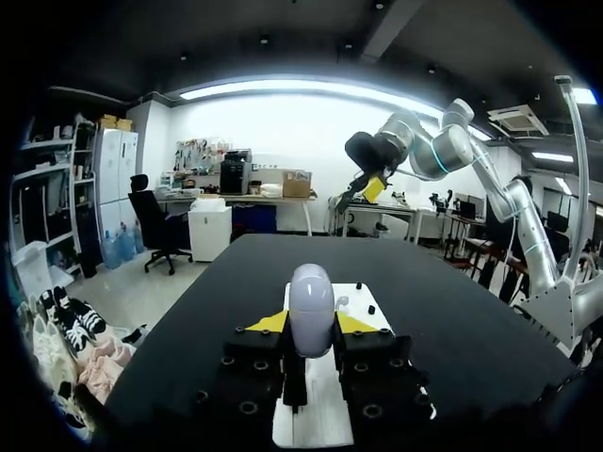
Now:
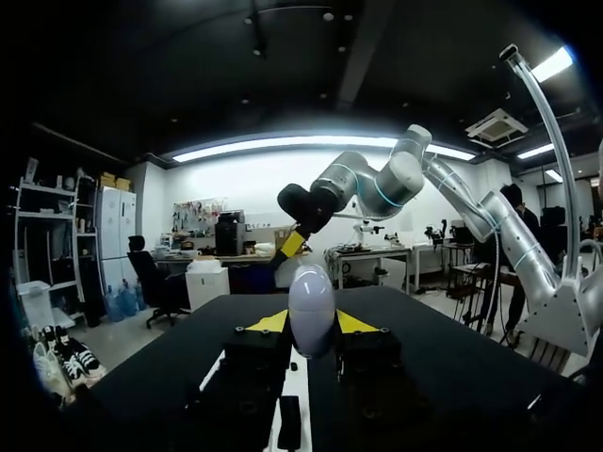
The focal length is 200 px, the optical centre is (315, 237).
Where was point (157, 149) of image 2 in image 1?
[163, 87]
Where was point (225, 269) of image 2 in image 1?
[229, 208]
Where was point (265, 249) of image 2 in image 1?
[271, 189]
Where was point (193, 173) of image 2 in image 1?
[200, 111]
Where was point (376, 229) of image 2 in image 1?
[385, 184]
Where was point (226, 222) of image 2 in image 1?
[233, 161]
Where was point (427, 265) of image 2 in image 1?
[427, 230]
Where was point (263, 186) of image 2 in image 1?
[275, 126]
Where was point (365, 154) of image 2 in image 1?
[382, 110]
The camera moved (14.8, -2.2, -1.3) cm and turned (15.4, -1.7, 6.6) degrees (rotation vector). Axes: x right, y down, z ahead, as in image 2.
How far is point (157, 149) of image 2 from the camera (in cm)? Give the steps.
In image 1: (163, 87)
Lens distortion: too large to triangulate
Estimated depth ≈ 261.1 cm
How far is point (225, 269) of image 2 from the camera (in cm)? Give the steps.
In image 1: (229, 208)
Lens distortion: too large to triangulate
Estimated depth ≈ 227.0 cm
